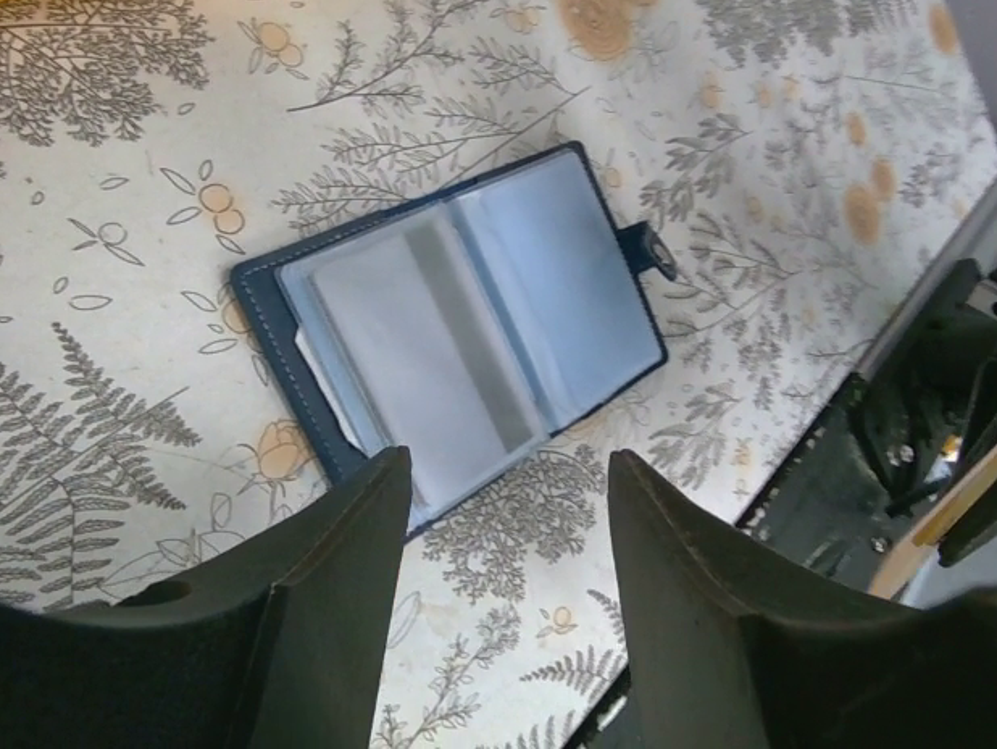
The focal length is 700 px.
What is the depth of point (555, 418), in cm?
26.8
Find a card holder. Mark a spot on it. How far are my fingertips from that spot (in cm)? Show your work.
Where the fingertips would meet: pixel (509, 456), depth: about 14.9 cm
Card holder: pixel (452, 322), depth: about 24.3 cm
Ahead = object depth - fingertip depth = 24.3 - 14.9 = 9.4 cm
Right of the fingertips: about -2.1 cm
Down from the fingertips: about -3.5 cm
Straight-line distance = sqrt(ahead^2 + right^2 + down^2) = sqrt(9.4^2 + (-2.1)^2 + (-3.5)^2) = 10.2 cm
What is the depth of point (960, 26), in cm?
57.1
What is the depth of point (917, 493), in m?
0.409
